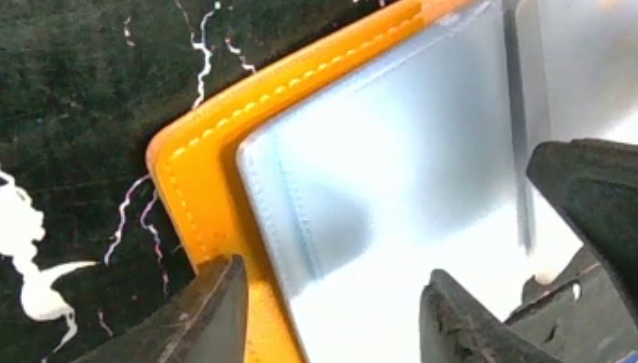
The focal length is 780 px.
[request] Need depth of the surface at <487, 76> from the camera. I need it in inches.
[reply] ~6.5 in
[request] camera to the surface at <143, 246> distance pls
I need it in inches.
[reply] ~5.5 in
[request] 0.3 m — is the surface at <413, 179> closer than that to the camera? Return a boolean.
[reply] true
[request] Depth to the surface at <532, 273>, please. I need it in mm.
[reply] ~212 mm
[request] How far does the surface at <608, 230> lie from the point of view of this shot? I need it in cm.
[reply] ~15.6 cm
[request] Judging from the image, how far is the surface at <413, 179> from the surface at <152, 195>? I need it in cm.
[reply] ~5.8 cm
